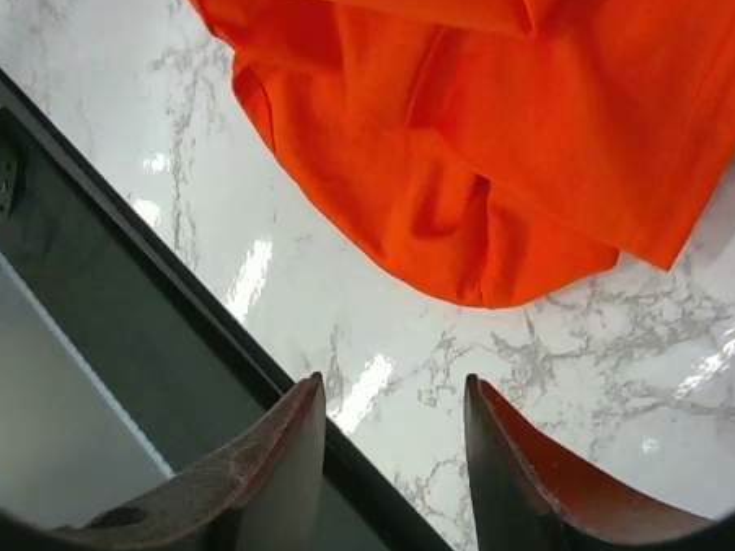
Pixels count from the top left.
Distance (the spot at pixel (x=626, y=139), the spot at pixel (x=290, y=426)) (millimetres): 162
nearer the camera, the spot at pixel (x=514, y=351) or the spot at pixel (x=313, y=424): spot at pixel (x=313, y=424)
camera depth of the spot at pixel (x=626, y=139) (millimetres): 215
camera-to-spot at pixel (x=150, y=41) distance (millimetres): 394
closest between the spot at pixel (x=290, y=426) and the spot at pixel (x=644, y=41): spot at pixel (x=290, y=426)
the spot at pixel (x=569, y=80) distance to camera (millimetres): 215
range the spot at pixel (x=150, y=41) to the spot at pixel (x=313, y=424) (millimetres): 338
